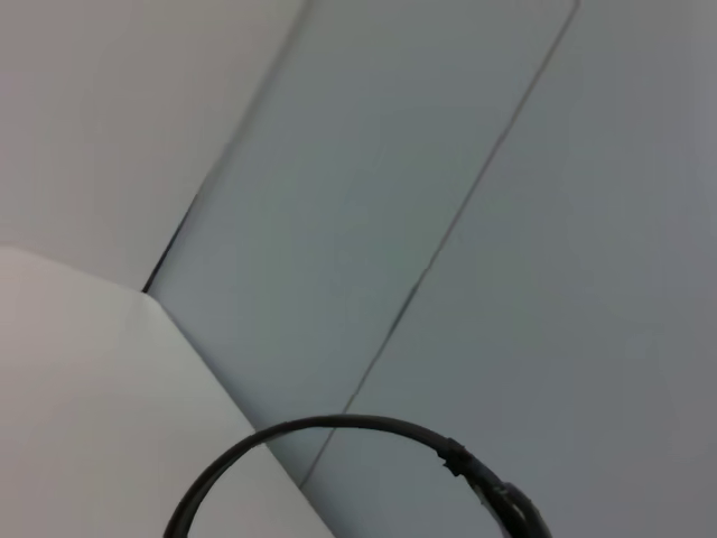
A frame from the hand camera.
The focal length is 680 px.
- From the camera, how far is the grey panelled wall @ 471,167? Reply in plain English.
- About 56.8 cm from the camera.
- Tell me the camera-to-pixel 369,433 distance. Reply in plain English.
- Looks like 55.4 cm.
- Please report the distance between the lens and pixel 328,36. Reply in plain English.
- Around 76.4 cm.
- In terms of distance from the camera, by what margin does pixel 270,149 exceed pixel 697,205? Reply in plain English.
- Roughly 34.7 cm farther from the camera.
